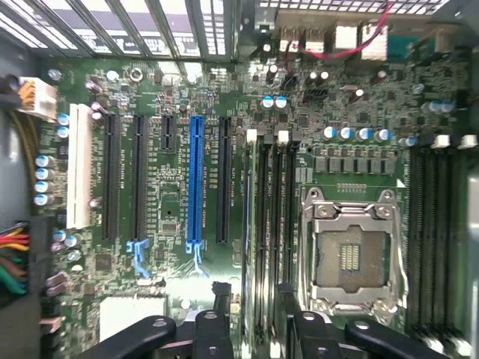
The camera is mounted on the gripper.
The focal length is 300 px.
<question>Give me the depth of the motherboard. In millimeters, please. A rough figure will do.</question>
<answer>Around 222 millimetres</answer>
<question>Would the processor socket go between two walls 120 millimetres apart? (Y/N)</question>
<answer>Y</answer>
